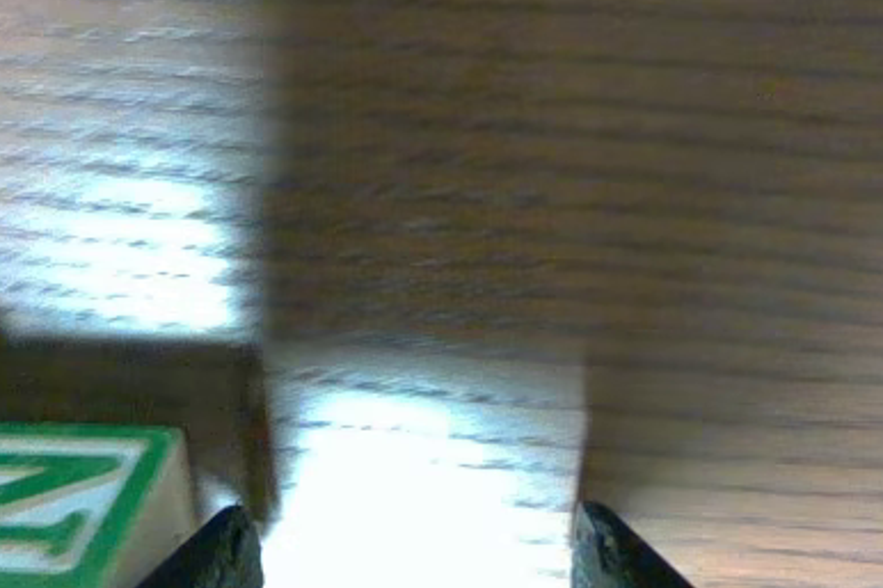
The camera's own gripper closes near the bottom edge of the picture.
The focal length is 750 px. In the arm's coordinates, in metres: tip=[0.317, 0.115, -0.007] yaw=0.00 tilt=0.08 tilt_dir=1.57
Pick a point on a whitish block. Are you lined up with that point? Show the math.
Whitish block: pixel (35, 518)
Spot straight below the gripper: (401, 541)
Error right in the image ≈ -0.038 m
Error up in the image ≈ 0.017 m
Image right, in the arm's axes = (cos(yaw), sin(yaw)) = (cos(0.00), sin(0.00)) = (1.000, 0.000)
Image up, in the arm's axes = (-sin(yaw), cos(yaw)) = (0.000, 1.000)
Move = error right × image right + error up × image up = -0.038 × (1.000, 0.000) + 0.017 × (0.000, 1.000) = (-0.038, 0.017) m
Target = tip + move = (0.317, 0.115) + (-0.038, 0.017) = (0.279, 0.132) m
Length of the move = √((-0.038)² + 0.017²) = 0.042 m
Lined up (within 0.02 m)? 0.042 ≥ 0.02, so no
